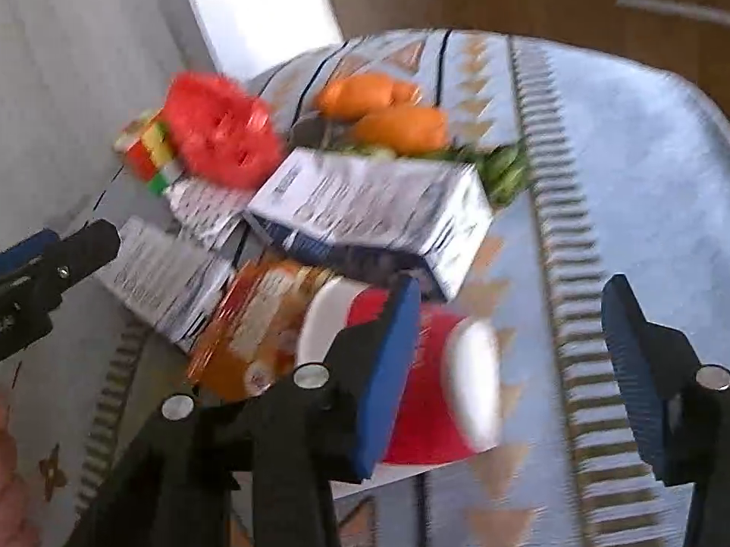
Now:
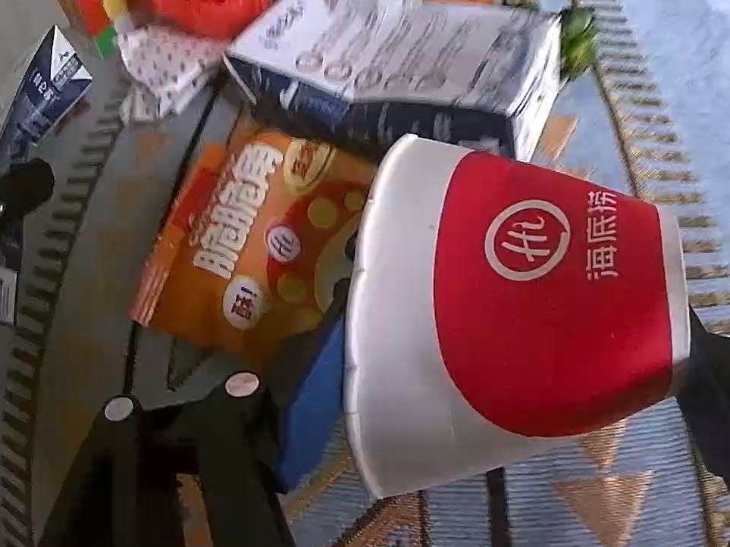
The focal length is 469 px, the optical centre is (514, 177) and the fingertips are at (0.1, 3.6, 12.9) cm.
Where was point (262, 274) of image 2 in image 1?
[272, 361]
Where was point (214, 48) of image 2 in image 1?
[241, 199]
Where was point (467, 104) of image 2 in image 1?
[396, 247]
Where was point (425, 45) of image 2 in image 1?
[380, 198]
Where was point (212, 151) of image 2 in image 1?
[246, 273]
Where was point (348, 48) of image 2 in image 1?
[330, 201]
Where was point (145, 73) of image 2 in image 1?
[191, 220]
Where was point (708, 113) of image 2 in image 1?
[628, 215]
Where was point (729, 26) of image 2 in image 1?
[662, 124]
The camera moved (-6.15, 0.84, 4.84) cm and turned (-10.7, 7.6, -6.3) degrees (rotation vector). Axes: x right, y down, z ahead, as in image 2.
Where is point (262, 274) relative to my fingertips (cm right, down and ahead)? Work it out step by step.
In image 1: (272, 361)
Lens distortion: too large to triangulate
Depth by eye ≈ 11.9 cm
Right of the camera ≈ -7.2 cm
Down from the camera ≈ 2.8 cm
Offset = (right, down, depth) - fingertips = (-7.2, 2.8, 11.9) - (0.1, 3.6, 12.9) = (-7.3, -0.8, -1.0) cm
Would the fingertips close on that exact spot? no
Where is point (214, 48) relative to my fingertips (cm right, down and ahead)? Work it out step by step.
In image 1: (241, 199)
Lens distortion: too large to triangulate
Depth by eye ≈ 18.6 cm
Right of the camera ≈ -14.5 cm
Down from the camera ≈ -6.2 cm
Offset = (right, down, depth) - fingertips = (-14.5, -6.2, 18.6) - (0.1, 3.6, 12.9) = (-14.6, -9.8, 5.7) cm
Would the fingertips close on that exact spot? no
